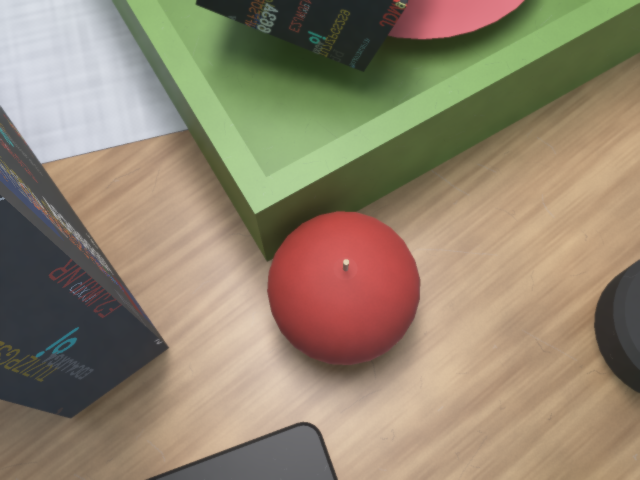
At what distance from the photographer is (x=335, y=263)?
334 mm

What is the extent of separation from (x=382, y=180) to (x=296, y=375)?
10.9 centimetres

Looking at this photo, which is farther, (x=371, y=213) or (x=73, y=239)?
(x=371, y=213)

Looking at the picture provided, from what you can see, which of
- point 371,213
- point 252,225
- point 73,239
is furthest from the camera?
point 371,213

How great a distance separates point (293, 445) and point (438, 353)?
87 mm

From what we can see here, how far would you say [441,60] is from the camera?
1.440 feet

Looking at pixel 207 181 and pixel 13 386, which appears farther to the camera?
pixel 207 181

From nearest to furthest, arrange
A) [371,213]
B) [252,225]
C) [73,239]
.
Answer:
1. [73,239]
2. [252,225]
3. [371,213]

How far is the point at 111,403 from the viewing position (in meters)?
0.382

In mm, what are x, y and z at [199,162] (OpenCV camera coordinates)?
(-67, -43, 423)

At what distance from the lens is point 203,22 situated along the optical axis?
447 millimetres

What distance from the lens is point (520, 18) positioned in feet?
1.468

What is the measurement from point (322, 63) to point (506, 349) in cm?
19.0

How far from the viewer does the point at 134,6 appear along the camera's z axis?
36.7 cm

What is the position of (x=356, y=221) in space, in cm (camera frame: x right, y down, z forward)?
(1.7, -0.8, 34.9)

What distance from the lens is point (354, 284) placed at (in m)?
0.332

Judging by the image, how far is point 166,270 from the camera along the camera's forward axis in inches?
15.90

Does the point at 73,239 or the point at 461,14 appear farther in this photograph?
the point at 461,14

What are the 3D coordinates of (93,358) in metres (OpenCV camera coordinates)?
(-0.097, 0.051, 0.327)

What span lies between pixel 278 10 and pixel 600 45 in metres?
0.166

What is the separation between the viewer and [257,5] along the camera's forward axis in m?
0.378

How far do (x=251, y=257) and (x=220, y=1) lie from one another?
0.433 ft

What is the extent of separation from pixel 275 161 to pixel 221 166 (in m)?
0.062
